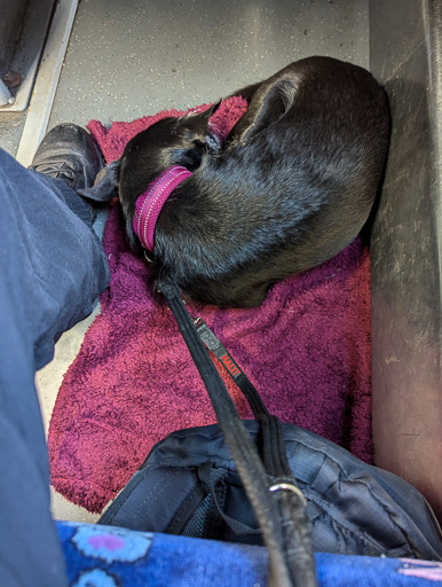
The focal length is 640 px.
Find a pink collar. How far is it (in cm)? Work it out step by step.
Location: (156, 203)
Edges: (137, 236), (175, 165)
Apparent size = sqrt((175 - 137)^2 + (236 - 165)^2) = 81 px
Real size ≈ 13.2 cm
Depth = focal length * real size / apparent size = 640 * 13.2 / 81 = 104.3 cm
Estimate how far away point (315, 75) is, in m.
1.090
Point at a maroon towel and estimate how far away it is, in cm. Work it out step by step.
Location: (163, 370)
Edges: (56, 405), (369, 308)
Apparent size = sqrt((369 - 56)^2 + (405 - 308)^2) = 328 px
Real size ≈ 57.5 cm
Depth = focal length * real size / apparent size = 640 * 57.5 / 328 = 112.2 cm
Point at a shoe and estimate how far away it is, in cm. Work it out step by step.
Location: (70, 158)
Edges: (49, 131), (95, 214)
Apparent size = sqrt((95 - 49)^2 + (214 - 131)^2) = 95 px
Real size ≈ 17.9 cm
Depth = focal length * real size / apparent size = 640 * 17.9 / 95 = 120.6 cm
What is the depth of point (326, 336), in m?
1.144
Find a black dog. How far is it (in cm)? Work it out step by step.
Location: (260, 181)
Edges: (141, 252), (386, 106)
Apparent size = sqrt((386 - 141)^2 + (252 - 106)^2) = 285 px
Real size ≈ 46.1 cm
Depth = focal length * real size / apparent size = 640 * 46.1 / 285 = 103.5 cm
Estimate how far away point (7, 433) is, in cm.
60.0
